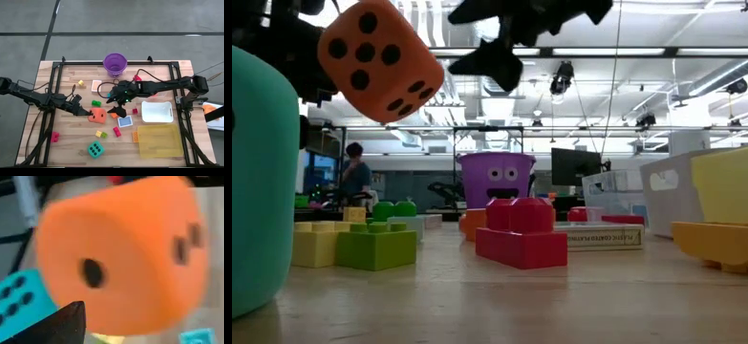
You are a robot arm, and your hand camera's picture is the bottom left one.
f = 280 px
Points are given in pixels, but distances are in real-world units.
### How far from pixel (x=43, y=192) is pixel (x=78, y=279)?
~461 mm

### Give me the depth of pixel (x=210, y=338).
260 mm or so.

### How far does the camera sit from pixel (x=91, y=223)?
The camera is 122 mm from pixel (x=91, y=223).

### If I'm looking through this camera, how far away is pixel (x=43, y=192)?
Estimated at 567 mm.

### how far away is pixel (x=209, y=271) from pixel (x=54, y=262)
Close to 230 mm.

